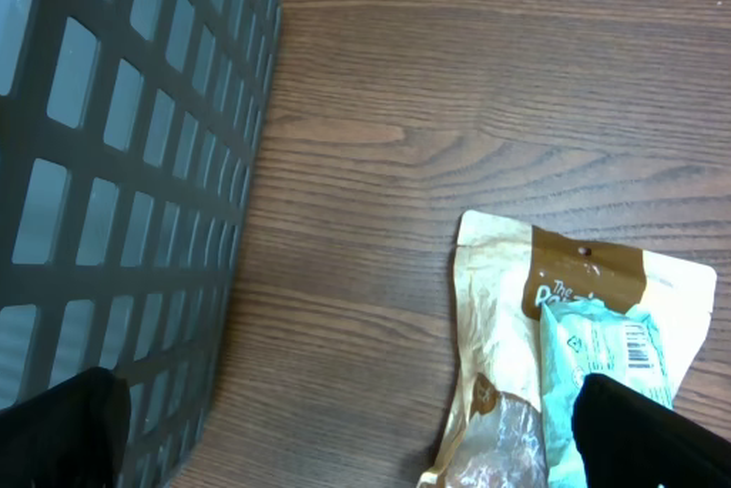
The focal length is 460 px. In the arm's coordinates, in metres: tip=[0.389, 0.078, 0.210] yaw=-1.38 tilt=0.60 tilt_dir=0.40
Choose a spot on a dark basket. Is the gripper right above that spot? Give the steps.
Dark basket: at (70, 189)
Going straight down, the gripper lands at: (386, 324)
Error right in the picture: about -0.071 m
Error up in the picture: about 0.047 m
Picture right, in the arm's axes = (cos(yaw), sin(yaw)) = (cos(-1.38), sin(-1.38)) = (0.190, -0.982)
Picture up, in the arm's axes = (-sin(yaw), cos(yaw)) = (0.982, 0.190)
Move = error right * picture right + error up * picture up = -0.071 * (0.190, -0.982) + 0.047 * (0.982, 0.190) = (0.033, 0.079) m
Goal = tip + move = (0.389, 0.078) + (0.033, 0.079) = (0.422, 0.157) m
Length of the move = sqrt(0.033^2 + 0.079^2) = 0.086 m
Lined up (within 0.02 m)? 0.086 >= 0.02, so no
